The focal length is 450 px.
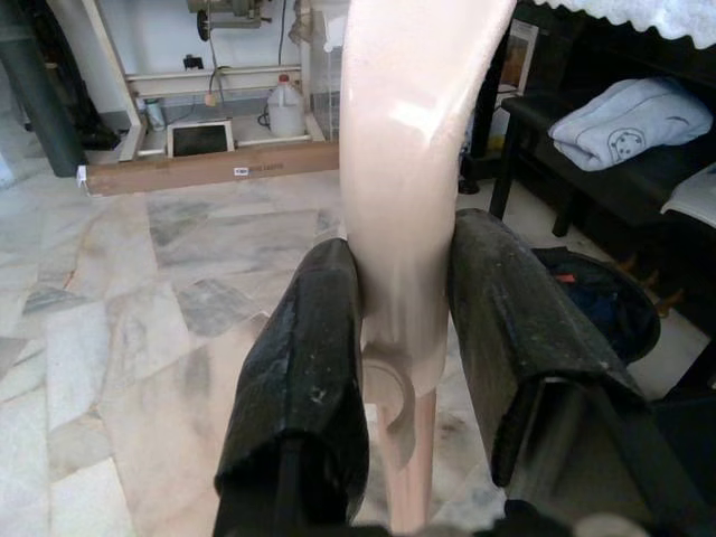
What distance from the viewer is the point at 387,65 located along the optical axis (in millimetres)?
73

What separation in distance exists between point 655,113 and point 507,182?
1.406 feet

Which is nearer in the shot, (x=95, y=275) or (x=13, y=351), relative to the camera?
(x=13, y=351)

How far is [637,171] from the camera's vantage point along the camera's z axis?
0.80 meters

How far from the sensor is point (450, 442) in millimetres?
894

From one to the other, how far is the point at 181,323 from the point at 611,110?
1.06 metres

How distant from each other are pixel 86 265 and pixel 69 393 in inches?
17.99

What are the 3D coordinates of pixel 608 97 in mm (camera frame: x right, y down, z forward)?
(483, -322, 879)

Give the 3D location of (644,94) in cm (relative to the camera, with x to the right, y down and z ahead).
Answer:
(53.8, -31.9, 85.4)

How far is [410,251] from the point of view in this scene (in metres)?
0.08

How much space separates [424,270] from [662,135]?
954 millimetres

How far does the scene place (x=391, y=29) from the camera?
7.2 cm

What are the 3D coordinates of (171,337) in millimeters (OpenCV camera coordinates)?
(-456, 179, 1093)

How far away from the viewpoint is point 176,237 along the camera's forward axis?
1401 mm

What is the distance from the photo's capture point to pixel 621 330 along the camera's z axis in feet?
2.57

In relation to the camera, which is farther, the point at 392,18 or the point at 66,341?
the point at 66,341

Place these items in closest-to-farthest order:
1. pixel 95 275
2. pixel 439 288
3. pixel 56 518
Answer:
1. pixel 439 288
2. pixel 56 518
3. pixel 95 275

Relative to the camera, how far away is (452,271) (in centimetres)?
8.8

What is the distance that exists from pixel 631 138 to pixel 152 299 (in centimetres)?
115.5

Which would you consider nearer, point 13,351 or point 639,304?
point 639,304

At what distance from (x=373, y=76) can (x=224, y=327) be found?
1.11 metres

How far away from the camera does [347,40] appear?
7.7 centimetres

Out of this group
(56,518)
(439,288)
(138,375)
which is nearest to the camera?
(439,288)
